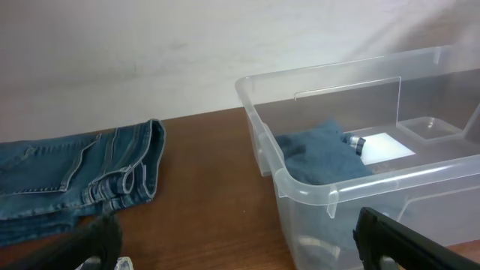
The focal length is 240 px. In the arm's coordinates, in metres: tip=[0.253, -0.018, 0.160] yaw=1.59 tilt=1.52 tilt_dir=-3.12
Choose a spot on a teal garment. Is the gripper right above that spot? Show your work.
Teal garment: at (319, 154)
Going straight down, the gripper lands: below the picture
Gap right in the picture ≈ 0.093 m
Gap up in the picture ≈ 0.204 m
Picture right, in the arm's axes = (cos(yaw), sin(yaw)) = (cos(1.59), sin(1.59)) = (-0.019, 1.000)
Picture up, in the arm's axes = (-sin(yaw), cos(yaw)) = (-1.000, -0.019)
Move = gap right × picture right + gap up × picture up = 0.093 × (-0.019, 1.000) + 0.204 × (-1.000, -0.019) = (-0.206, 0.089) m
Goal = tip + move = (0.253, -0.018) + (-0.206, 0.089) = (0.047, 0.071) m
Length of the move = √((-0.206)² + 0.089²) = 0.224 m
Lined up (within 0.02 m)? 0.224 ≥ 0.02, so no
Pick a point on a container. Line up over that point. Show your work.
Container: at (330, 192)
Going straight down, the gripper lands: below the picture
Gap right in the picture ≈ 0.049 m
Gap up in the picture ≈ 0.035 m
Picture right, in the arm's axes = (cos(yaw), sin(yaw)) = (cos(1.59), sin(1.59)) = (-0.019, 1.000)
Picture up, in the arm's axes = (-sin(yaw), cos(yaw)) = (-1.000, -0.019)
Move = gap right × picture right + gap up × picture up = 0.049 × (-0.019, 1.000) + 0.035 × (-1.000, -0.019) = (-0.036, 0.048) m
Goal = tip + move = (0.253, -0.018) + (-0.036, 0.048) = (0.217, 0.030) m
Length of the move = √((-0.036)² + 0.048²) = 0.060 m
Lined up already (within 0.02 m)? 0.060 ≥ 0.02, so no
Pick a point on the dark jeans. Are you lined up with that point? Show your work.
Dark jeans: at (75, 175)
Going straight down, the gripper lands: below the picture
Gap right in the picture ≈ -0.270 m
Gap up in the picture ≈ 0.226 m
Picture right, in the arm's axes = (cos(yaw), sin(yaw)) = (cos(1.59), sin(1.59)) = (-0.019, 1.000)
Picture up, in the arm's axes = (-sin(yaw), cos(yaw)) = (-1.000, -0.019)
Move = gap right × picture right + gap up × picture up = -0.270 × (-0.019, 1.000) + 0.226 × (-1.000, -0.019) = (-0.221, -0.274) m
Goal = tip + move = (0.253, -0.018) + (-0.221, -0.274) = (0.032, -0.292) m
Length of the move = √((-0.221)² + (-0.274)²) = 0.352 m
Lined up (within 0.02 m)? 0.352 ≥ 0.02, so no
